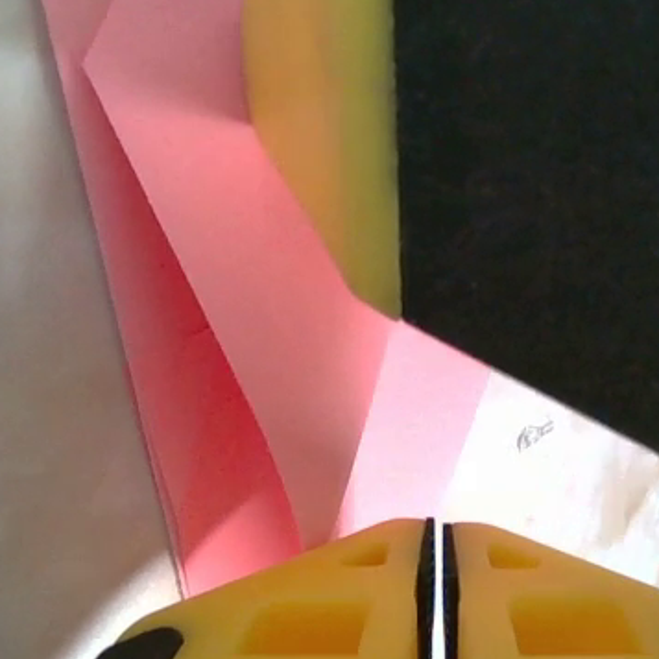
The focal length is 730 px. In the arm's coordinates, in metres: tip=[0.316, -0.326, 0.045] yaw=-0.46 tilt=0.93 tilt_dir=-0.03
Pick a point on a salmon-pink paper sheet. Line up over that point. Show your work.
Salmon-pink paper sheet: pixel (305, 421)
Where the gripper would land: (302, 500)
Error right in the image ≈ 0.001 m
Error up in the image ≈ 0.012 m
Image right, in the arm's axes = (cos(yaw), sin(yaw)) = (cos(-0.46), sin(-0.46)) = (0.896, -0.444)
Image up, in the arm's axes = (-sin(yaw), cos(yaw)) = (0.444, 0.896)
Move = error right · image right + error up · image up = 0.001 · (0.896, -0.444) + 0.012 · (0.444, 0.896) = (0.006, 0.010) m
Target = tip + move = (0.316, -0.326) + (0.006, 0.010) = (0.322, -0.316) m
Length of the move = √(0.006² + 0.010²) = 0.012 m
Lined up to begin with (within 0.02 m)? 0.012 < 0.02, so yes
